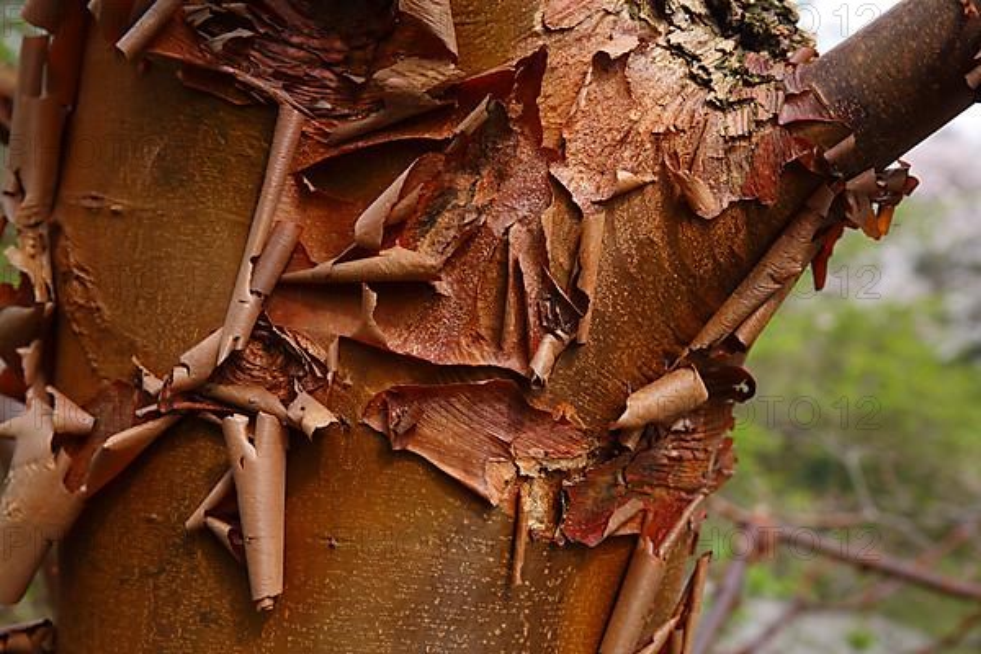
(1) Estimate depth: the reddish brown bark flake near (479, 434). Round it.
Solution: Its depth is about 41cm.
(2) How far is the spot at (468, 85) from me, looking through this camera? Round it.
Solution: 41cm or so.
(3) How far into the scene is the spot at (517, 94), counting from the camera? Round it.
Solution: It's about 41cm away.
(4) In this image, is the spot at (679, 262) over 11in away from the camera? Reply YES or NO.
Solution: YES
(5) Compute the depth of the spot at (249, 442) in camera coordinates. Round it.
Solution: 40cm.
